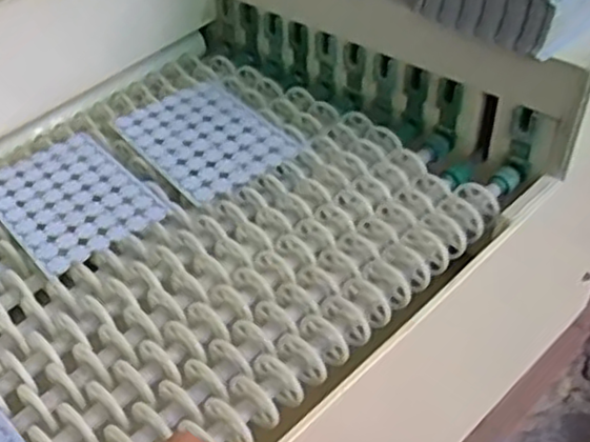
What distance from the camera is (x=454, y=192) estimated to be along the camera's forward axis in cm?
65.4

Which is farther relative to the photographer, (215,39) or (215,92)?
(215,39)

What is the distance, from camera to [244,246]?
61.2 centimetres

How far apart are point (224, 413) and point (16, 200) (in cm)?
28.7

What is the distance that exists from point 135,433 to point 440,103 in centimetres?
40.0

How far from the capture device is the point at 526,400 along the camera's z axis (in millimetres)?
1591

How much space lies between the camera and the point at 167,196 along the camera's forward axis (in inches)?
24.90

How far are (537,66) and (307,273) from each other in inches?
9.23

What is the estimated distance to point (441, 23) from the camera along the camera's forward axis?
25.25 inches

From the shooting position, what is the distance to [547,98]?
2.044ft

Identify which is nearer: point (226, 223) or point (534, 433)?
point (226, 223)

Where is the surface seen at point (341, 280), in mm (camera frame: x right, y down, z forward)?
(34, 46, 579)

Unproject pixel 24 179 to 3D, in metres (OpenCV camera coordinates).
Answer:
(-0.242, -0.037, 0.655)

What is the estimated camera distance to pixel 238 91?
763 mm

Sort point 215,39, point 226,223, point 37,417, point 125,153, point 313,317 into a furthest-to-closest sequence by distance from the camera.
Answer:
point 215,39, point 125,153, point 226,223, point 313,317, point 37,417

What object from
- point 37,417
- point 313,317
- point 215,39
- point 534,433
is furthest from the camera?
point 534,433

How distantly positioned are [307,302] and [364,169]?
161 millimetres

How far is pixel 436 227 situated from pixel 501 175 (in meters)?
0.092

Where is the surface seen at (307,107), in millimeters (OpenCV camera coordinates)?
(11, -109, 744)

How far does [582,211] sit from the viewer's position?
39.95 inches

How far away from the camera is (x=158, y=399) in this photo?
50.2 centimetres

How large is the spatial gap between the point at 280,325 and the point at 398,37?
290mm

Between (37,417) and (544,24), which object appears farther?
(544,24)
